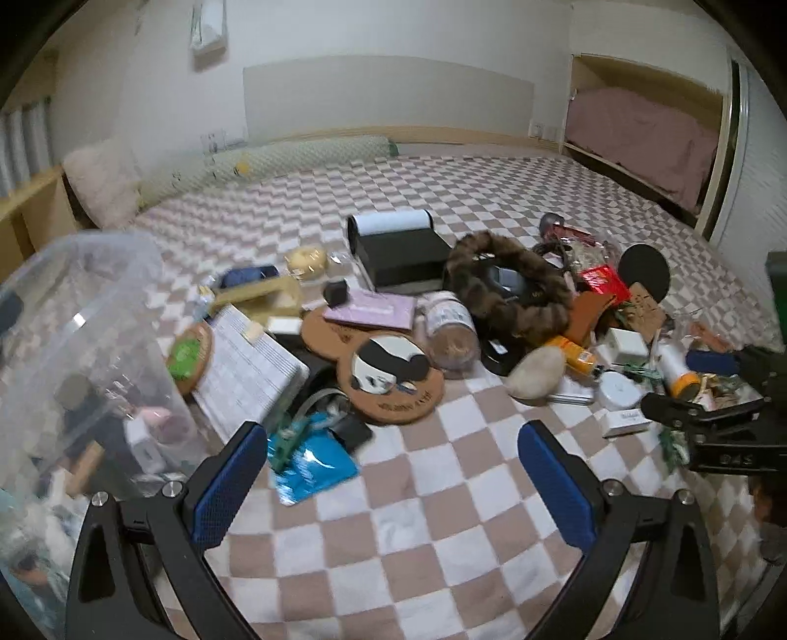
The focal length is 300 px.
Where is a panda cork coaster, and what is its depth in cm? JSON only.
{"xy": [386, 376], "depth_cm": 26.9}
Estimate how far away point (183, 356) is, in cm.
28.2
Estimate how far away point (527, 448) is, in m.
0.10
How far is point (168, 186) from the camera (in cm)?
68.5
